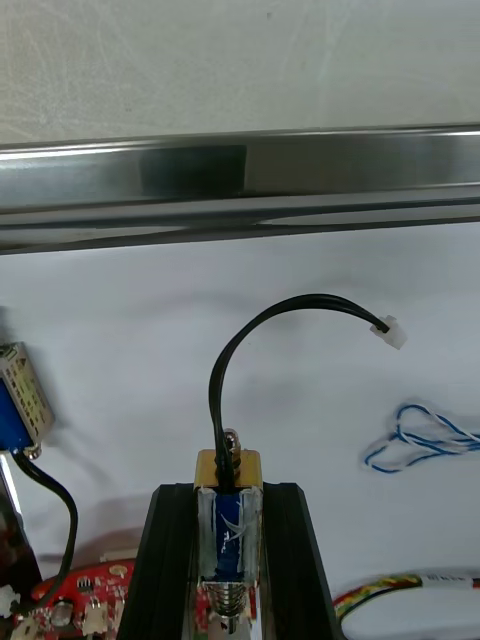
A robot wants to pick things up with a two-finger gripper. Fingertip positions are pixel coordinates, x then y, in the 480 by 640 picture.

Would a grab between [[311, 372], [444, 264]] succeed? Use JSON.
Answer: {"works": true}

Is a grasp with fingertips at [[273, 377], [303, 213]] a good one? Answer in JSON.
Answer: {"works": false, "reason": "blocked"}

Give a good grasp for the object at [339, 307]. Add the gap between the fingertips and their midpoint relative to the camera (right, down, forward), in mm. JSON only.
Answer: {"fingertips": [[316, 346], [346, 254]], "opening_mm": 29, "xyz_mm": [30, -2, 116]}

